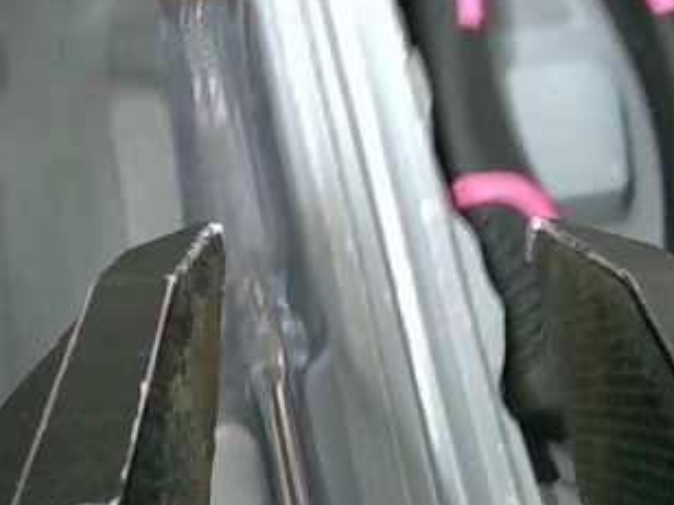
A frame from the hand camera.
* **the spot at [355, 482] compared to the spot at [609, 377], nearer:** the spot at [609, 377]
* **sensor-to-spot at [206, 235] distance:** 109 mm
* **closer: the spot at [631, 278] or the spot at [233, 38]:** the spot at [631, 278]
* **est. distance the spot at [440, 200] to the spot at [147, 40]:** 54 mm
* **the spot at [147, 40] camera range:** 136 mm
